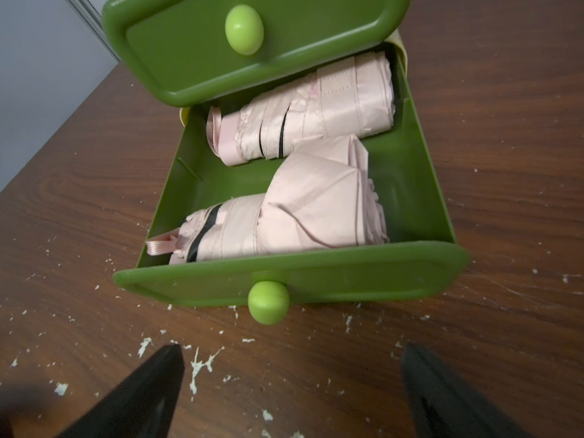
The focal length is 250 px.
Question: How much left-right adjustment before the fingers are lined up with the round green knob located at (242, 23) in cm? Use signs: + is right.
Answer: -2.2

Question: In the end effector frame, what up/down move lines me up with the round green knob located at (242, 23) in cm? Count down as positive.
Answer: -12.1

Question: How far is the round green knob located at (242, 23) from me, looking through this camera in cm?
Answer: 14.7

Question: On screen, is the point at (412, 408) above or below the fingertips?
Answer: below

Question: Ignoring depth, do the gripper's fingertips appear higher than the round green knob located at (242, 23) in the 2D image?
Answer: no

